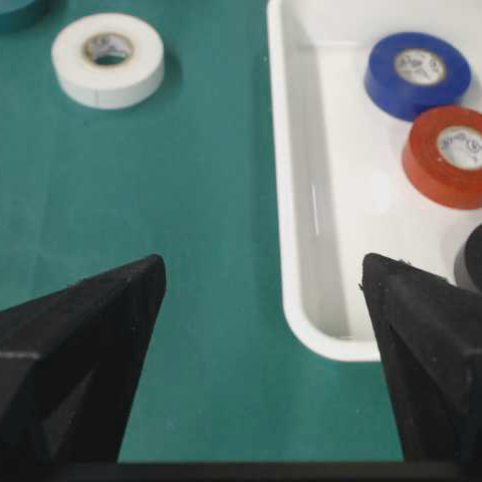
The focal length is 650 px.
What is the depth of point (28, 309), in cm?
11.0
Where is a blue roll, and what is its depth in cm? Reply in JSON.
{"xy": [418, 74], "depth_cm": 46.0}
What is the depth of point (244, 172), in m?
0.426
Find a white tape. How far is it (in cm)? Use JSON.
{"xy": [107, 54], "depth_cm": 45.8}
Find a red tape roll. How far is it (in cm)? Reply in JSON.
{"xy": [460, 156], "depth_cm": 42.8}
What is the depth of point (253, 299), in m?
0.378
